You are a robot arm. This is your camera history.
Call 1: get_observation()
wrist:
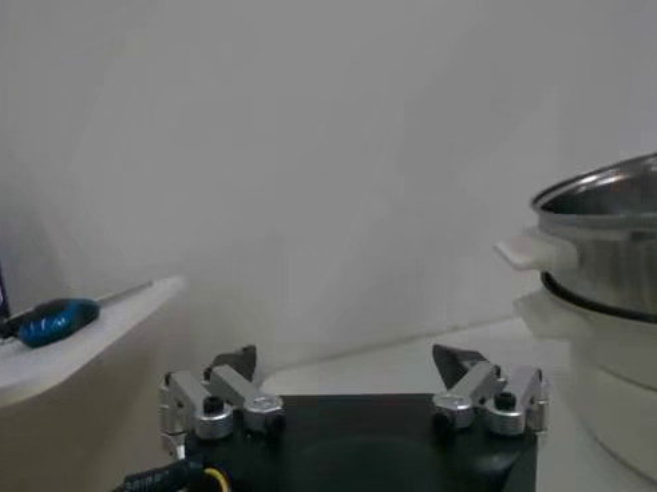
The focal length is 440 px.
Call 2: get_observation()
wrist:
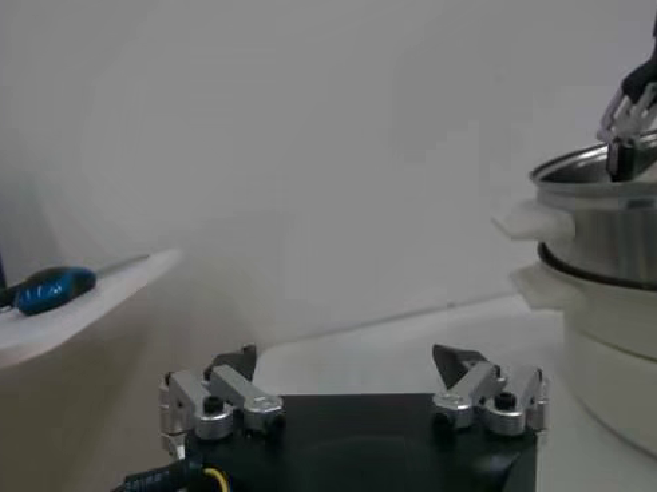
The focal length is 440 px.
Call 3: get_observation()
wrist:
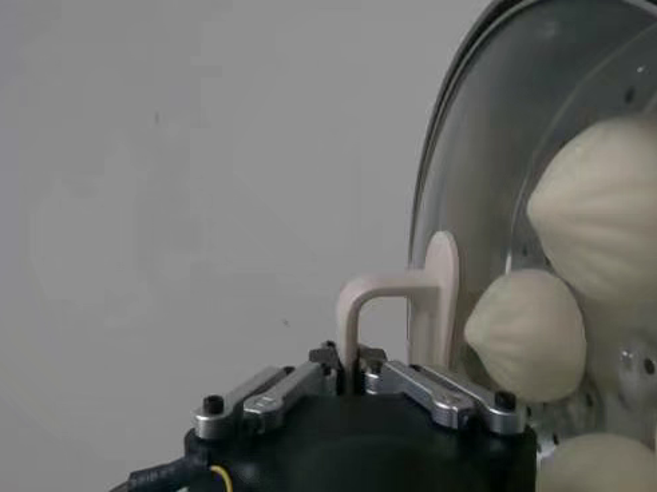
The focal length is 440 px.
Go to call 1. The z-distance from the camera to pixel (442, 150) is 65.5 centimeters.
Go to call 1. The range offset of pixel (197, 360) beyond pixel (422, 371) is 15.3 centimeters.
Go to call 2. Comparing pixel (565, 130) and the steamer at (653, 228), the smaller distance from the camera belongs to the steamer at (653, 228).
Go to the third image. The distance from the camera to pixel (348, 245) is 49.3 centimeters.
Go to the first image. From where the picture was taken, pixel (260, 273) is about 71.9 centimeters away.
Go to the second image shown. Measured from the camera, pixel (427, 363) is 56.2 centimeters away.
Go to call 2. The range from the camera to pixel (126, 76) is 67.5 centimeters.
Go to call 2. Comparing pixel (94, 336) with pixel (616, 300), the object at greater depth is pixel (94, 336).
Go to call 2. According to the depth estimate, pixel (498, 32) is 61.4 centimeters from the camera.
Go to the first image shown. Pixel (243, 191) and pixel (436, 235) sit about 31.1 centimeters from each other.
